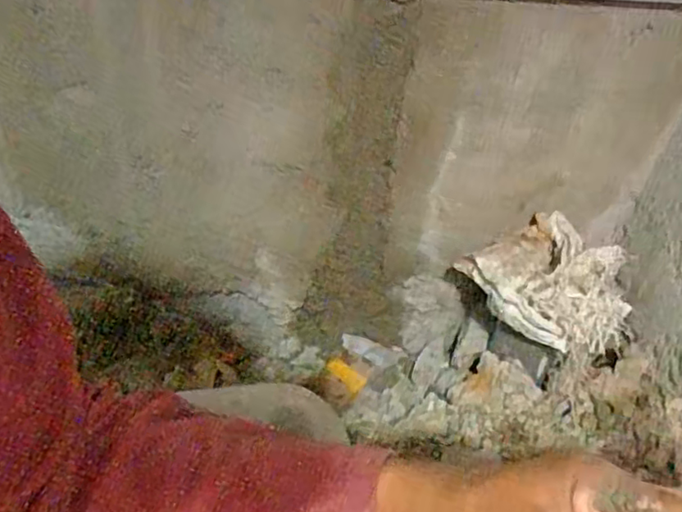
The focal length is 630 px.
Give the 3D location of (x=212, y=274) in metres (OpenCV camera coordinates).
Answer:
(-0.189, 0.027, 0.926)

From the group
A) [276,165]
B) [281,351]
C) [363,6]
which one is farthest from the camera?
[281,351]

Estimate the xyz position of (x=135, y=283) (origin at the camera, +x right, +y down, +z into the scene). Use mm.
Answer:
(-299, 40, 914)

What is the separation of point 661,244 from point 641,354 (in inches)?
5.94

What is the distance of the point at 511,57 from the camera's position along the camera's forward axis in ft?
2.403

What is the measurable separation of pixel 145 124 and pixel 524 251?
504 millimetres

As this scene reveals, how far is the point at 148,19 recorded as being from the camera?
653mm

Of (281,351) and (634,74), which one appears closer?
(634,74)

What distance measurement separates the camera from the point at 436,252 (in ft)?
3.078

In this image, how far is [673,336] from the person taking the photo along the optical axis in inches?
32.25

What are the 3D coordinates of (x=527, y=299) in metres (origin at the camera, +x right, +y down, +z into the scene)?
(0.228, 0.054, 0.767)

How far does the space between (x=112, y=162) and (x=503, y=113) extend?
498mm

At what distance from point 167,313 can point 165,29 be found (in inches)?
17.61

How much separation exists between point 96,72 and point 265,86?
0.612ft

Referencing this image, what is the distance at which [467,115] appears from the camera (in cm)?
80.4

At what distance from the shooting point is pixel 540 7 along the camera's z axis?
0.681 meters

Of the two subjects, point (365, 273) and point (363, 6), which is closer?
point (363, 6)

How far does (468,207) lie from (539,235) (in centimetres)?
10.9

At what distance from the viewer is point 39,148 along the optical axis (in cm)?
75.8

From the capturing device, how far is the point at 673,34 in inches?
28.02

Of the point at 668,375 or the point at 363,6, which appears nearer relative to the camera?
the point at 363,6

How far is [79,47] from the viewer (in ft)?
2.220

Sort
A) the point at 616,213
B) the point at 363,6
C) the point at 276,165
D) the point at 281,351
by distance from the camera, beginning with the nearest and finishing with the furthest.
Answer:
the point at 363,6
the point at 276,165
the point at 616,213
the point at 281,351
